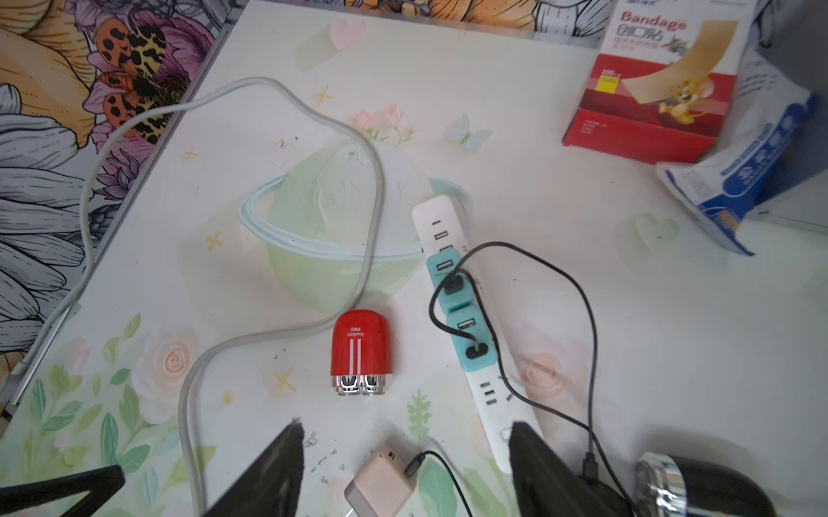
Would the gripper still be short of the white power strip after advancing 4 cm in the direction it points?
Yes
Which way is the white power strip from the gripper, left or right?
Right
